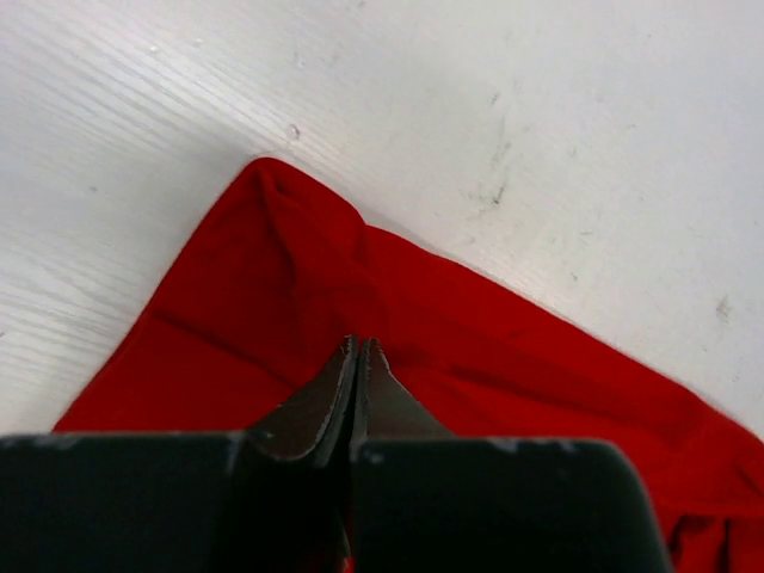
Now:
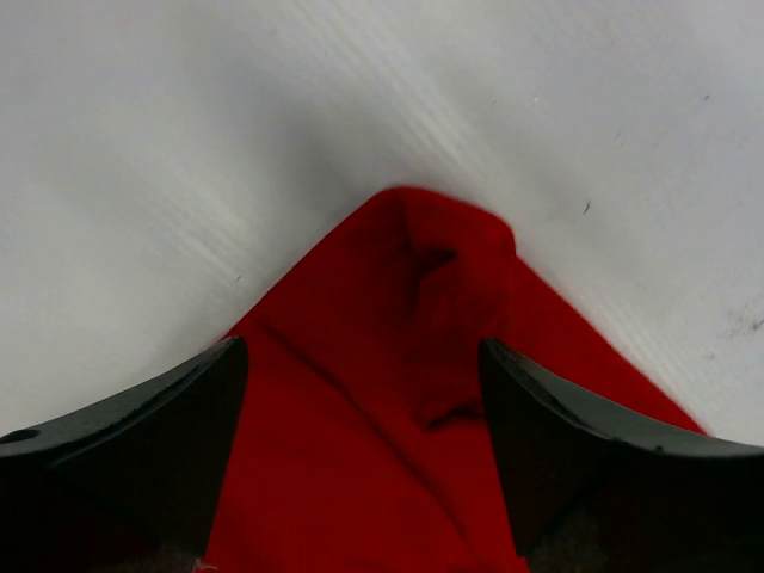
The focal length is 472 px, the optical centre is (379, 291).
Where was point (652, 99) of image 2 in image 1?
[311, 14]
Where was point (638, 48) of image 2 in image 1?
out of view
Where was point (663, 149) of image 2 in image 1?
[342, 60]
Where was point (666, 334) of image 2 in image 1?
[424, 232]
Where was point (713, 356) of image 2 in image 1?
[473, 238]
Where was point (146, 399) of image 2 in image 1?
on the gripper
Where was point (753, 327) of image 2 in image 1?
[495, 201]
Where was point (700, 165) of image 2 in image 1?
[383, 66]
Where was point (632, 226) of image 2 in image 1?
[346, 140]
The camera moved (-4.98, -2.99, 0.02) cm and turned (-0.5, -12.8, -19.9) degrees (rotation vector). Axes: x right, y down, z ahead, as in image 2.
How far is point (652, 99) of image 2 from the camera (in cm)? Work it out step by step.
In image 1: (311, 14)
Lens distortion: small
Without the rotation = (311, 14) rotated by (0.5, 12.8, 19.9) degrees = (516, 16)
Disparity in x = 516 - 652 = -136 px
Pixels from centre = 516 - 379 = 137 px
Depth = (focal length * move right - pixels from centre * move ahead) / disparity = (472 * (-4.98) - 137 * 0.02) / (-136) = (-2350.56 - 2.74) / (-136) = -2353.3 / (-136) = 17.3 cm
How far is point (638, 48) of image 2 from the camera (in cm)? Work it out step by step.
In image 1: out of view, so can't triangulate
Depth ≈ 16.2 cm
